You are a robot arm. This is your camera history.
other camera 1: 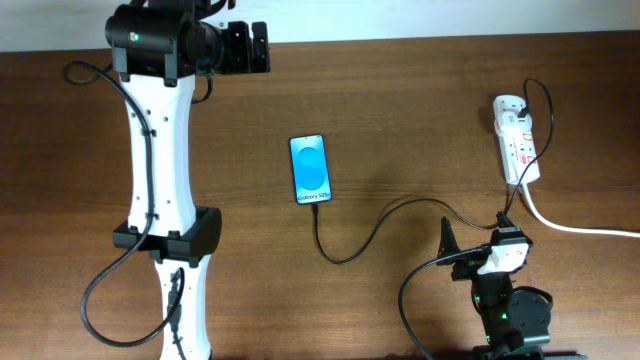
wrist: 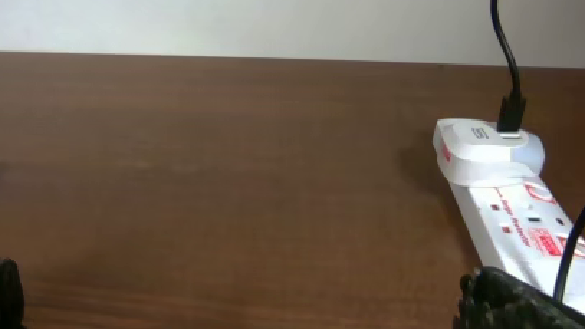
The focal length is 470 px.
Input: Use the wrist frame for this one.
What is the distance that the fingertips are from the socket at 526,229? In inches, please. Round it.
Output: Approx. 11 inches.
